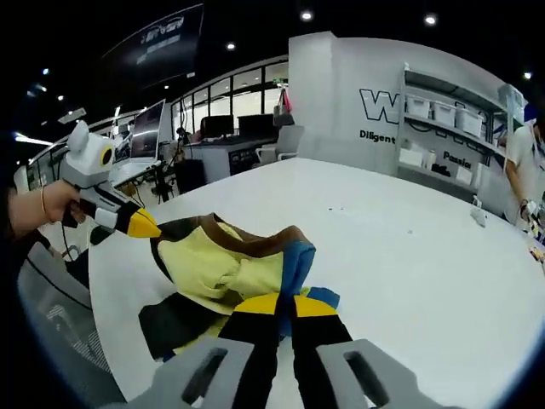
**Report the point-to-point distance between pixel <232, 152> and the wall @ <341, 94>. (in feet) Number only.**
5.7

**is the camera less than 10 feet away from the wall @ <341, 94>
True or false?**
True

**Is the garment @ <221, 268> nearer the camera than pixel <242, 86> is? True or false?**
True

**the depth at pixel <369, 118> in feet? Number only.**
6.7

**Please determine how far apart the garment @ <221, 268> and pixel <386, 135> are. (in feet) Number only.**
8.7

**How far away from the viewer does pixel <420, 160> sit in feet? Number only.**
4.8

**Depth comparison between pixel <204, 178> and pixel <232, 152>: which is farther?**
pixel <204, 178>

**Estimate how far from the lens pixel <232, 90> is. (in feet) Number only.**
11.6

